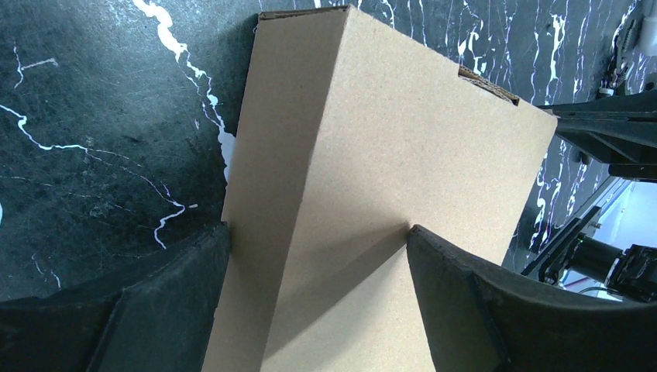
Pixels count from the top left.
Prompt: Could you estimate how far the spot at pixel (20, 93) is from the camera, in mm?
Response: 104 mm

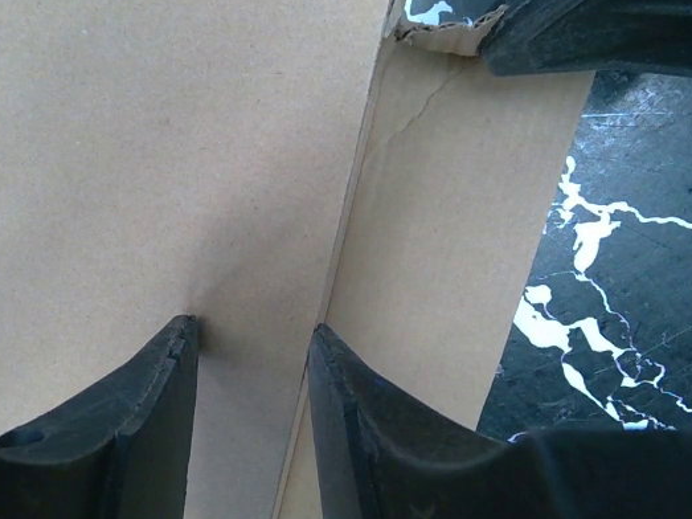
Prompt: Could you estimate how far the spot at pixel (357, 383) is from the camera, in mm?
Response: 99 mm

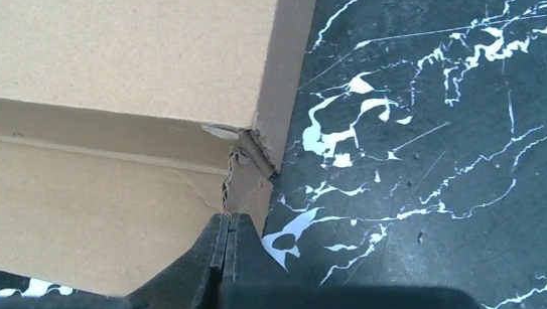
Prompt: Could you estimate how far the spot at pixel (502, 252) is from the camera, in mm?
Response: 166 mm

